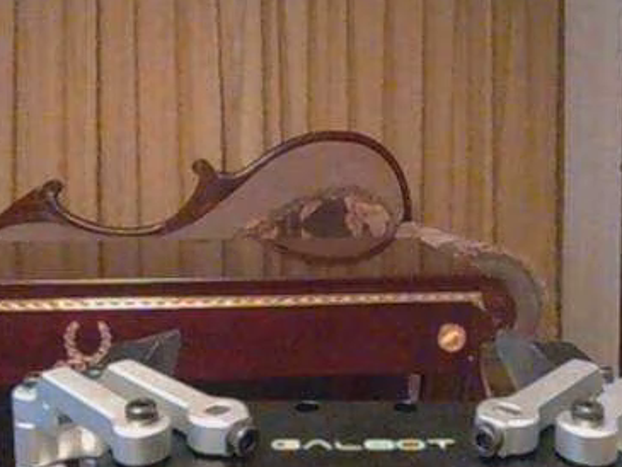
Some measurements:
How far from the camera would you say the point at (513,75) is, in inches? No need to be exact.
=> approx. 125 in
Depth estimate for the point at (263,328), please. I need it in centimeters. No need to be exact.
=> approx. 99 cm
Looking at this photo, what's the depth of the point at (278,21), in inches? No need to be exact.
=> approx. 119 in
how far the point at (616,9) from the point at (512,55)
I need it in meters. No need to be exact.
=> approx. 0.82 m
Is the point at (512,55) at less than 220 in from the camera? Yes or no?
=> yes
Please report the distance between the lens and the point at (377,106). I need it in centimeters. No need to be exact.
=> approx. 313 cm
